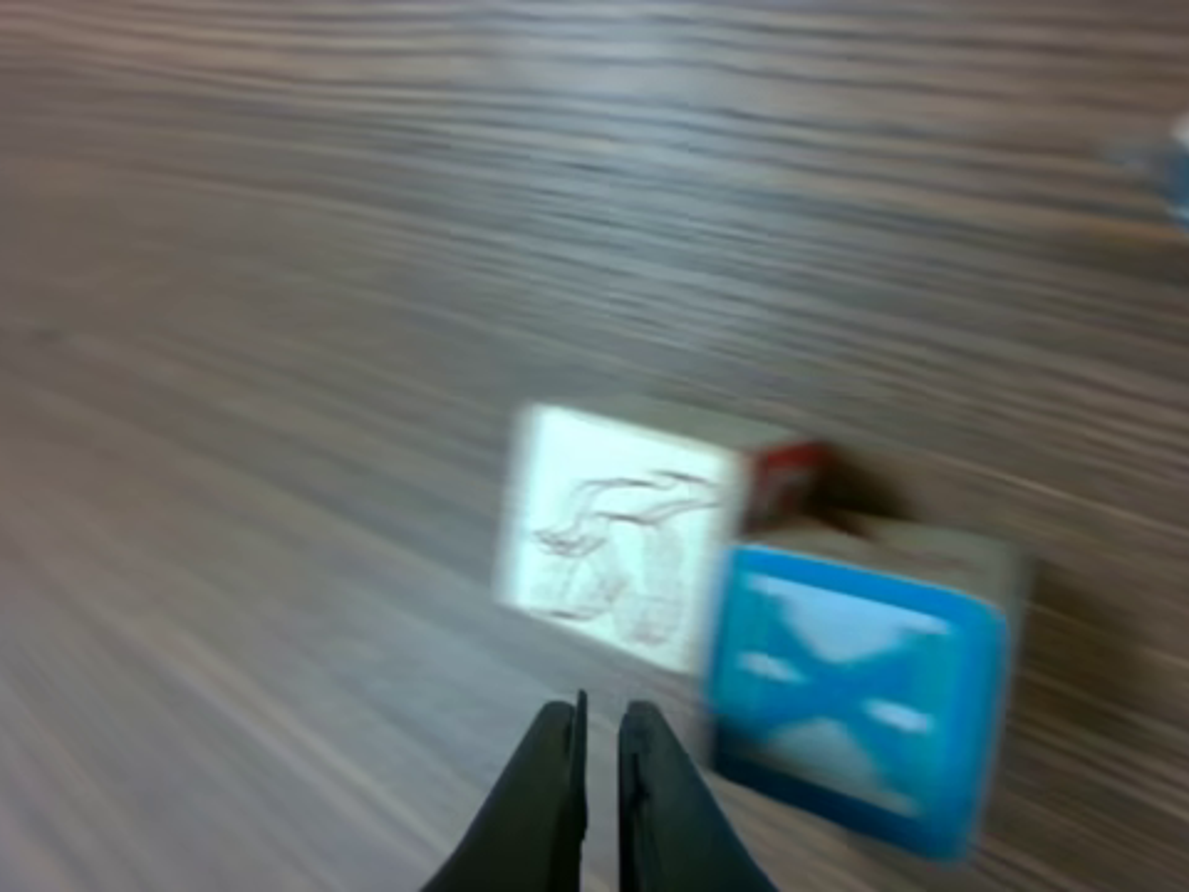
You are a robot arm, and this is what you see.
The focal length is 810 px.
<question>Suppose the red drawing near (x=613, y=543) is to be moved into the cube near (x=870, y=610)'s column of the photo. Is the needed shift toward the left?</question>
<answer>no</answer>
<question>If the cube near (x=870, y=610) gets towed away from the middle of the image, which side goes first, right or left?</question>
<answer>right</answer>
